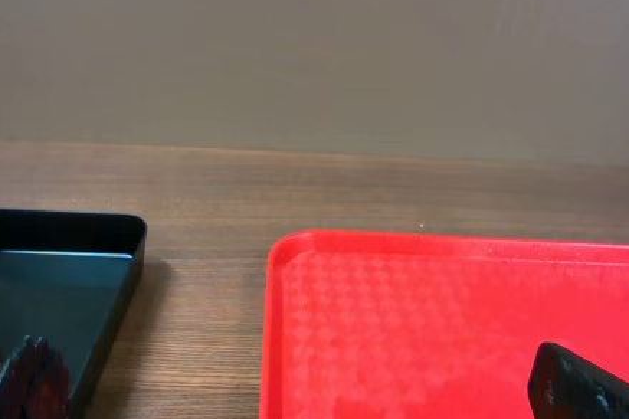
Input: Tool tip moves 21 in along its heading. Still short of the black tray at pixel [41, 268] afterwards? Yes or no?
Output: no
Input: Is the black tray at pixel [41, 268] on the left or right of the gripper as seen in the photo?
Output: left
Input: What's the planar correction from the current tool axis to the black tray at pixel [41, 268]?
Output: 8.1 in left, 5.4 in down
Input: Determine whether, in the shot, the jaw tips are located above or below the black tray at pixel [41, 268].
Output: below
